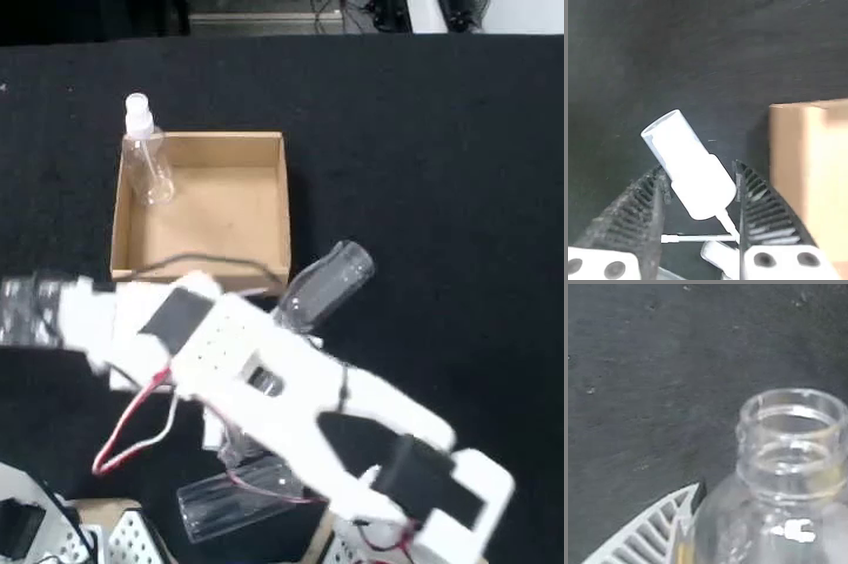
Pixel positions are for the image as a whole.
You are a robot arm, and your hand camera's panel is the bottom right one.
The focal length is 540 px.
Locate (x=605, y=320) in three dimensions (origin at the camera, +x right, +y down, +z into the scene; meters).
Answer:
(-0.030, -0.030, 0.165)

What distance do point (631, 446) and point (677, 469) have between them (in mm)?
16

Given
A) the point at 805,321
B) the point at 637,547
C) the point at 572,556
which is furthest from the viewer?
the point at 572,556

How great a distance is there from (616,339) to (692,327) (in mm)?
23

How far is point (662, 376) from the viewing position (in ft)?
0.556

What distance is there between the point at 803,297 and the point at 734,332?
0.023 meters

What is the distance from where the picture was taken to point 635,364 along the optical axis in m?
0.169

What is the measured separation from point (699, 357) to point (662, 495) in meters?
0.051

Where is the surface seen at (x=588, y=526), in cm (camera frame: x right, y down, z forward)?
(-4.1, 3.6, 19.6)

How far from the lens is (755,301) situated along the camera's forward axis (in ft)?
0.509

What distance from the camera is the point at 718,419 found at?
172 millimetres

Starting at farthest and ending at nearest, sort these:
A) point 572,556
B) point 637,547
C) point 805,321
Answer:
point 572,556 > point 805,321 > point 637,547

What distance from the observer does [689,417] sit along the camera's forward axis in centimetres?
17.4

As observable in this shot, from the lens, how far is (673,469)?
182 millimetres

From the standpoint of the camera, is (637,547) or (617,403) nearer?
(637,547)

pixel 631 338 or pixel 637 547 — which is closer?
pixel 637 547

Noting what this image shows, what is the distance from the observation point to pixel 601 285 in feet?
0.530

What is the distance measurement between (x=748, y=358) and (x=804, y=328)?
0.062ft

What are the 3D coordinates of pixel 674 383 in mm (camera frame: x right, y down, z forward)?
(-10, -12, 170)

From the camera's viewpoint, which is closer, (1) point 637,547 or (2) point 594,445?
(1) point 637,547

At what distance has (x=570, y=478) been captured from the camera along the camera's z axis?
0.622ft

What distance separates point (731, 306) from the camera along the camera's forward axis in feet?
0.515

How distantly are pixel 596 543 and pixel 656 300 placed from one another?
0.090 metres
